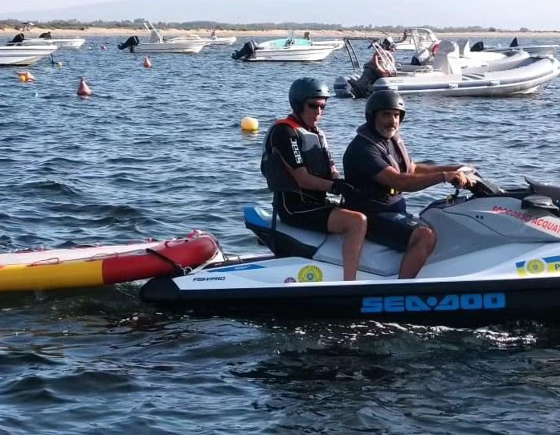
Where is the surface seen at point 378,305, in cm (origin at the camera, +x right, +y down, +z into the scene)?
(76, 68, 809)

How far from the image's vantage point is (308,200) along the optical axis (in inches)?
325

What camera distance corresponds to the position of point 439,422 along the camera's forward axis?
6490 millimetres

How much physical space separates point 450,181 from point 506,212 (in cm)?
54

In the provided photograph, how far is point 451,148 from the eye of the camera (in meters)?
19.5

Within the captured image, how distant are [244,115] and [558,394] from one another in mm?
19447

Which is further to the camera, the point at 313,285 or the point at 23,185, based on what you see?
the point at 23,185

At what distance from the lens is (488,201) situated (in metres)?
8.16

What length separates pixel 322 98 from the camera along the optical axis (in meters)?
7.91

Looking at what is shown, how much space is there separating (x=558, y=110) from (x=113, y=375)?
2189 centimetres

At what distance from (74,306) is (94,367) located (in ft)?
5.07

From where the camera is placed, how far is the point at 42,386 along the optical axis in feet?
23.4

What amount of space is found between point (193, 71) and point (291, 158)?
4211 cm

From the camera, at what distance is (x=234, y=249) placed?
1113 centimetres

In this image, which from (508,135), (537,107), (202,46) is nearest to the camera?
(508,135)

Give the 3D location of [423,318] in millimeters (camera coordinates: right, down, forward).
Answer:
(1115, 782, 8093)

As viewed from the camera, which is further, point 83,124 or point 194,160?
point 83,124

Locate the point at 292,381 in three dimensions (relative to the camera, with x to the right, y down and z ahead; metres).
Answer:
(0.08, 1.14, 7.27)

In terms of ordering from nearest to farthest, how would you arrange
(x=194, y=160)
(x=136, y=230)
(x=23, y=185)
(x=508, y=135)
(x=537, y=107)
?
(x=136, y=230) < (x=23, y=185) < (x=194, y=160) < (x=508, y=135) < (x=537, y=107)

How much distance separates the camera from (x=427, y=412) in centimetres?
664

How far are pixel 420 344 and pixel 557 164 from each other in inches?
382

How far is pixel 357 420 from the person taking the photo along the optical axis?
6.53 metres
